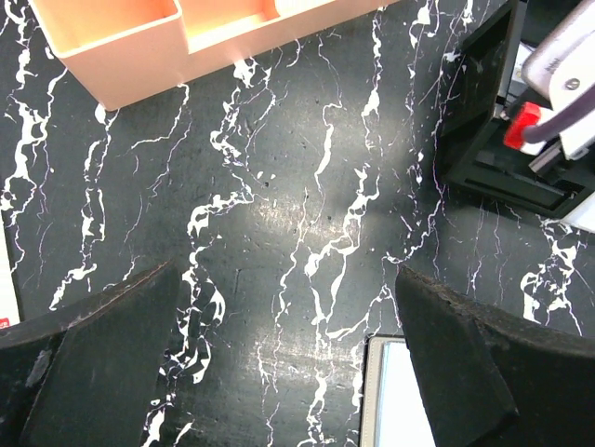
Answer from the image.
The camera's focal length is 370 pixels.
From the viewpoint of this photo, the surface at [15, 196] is 12 inches away.
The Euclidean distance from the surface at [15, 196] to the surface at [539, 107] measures 14 inches.
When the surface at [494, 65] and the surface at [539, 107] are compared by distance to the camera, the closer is the surface at [539, 107].
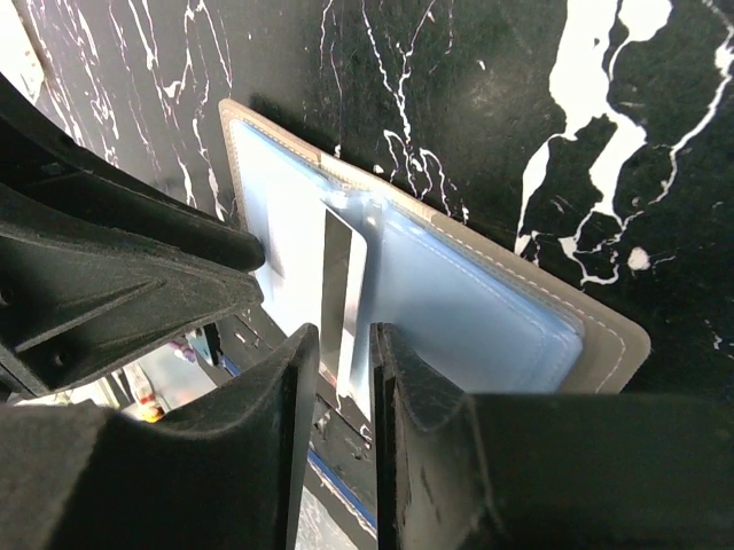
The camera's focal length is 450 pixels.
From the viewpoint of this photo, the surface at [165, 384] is 25 inches away.
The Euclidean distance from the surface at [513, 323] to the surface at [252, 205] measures 5 inches.
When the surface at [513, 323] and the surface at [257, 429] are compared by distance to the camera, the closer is the surface at [257, 429].
